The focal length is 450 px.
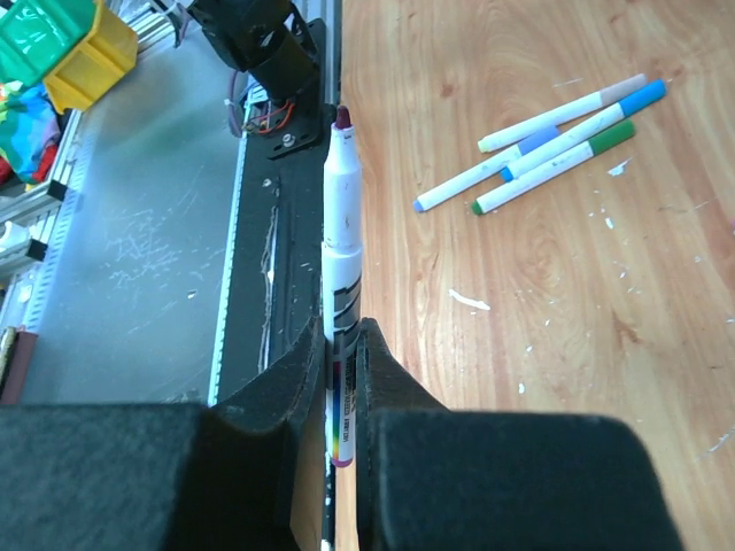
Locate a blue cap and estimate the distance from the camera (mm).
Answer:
[651, 93], 310 mm

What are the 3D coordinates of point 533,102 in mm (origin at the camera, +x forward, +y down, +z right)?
(363, -139, 139)

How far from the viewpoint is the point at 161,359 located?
45.2 centimetres

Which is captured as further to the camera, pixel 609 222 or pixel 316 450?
pixel 609 222

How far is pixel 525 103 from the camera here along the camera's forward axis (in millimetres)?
367

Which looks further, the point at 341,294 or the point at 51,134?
the point at 51,134

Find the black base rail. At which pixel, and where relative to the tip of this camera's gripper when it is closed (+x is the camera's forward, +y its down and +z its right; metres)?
(288,230), offset (0.289, -0.061, -0.067)

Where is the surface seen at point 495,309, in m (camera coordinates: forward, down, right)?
(0.312, 0.026, 0.092)

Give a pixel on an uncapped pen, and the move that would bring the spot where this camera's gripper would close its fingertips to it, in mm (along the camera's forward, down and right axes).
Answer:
(341, 207), offset (-47, -34, 1)

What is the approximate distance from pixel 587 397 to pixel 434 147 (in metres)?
0.237

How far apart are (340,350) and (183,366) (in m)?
0.364

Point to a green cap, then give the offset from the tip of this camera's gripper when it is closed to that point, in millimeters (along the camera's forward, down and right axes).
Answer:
(617, 137), offset (162, -115, 184)

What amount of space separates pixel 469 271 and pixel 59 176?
0.751 meters

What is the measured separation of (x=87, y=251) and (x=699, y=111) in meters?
0.685

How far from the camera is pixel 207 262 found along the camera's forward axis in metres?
0.477

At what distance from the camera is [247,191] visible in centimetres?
49.2

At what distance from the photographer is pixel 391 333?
1.127ft

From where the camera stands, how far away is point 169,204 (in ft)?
1.825

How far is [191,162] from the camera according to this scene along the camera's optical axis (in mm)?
570

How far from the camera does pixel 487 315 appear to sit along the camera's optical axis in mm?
314

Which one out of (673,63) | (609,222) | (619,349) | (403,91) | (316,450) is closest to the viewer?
(316,450)
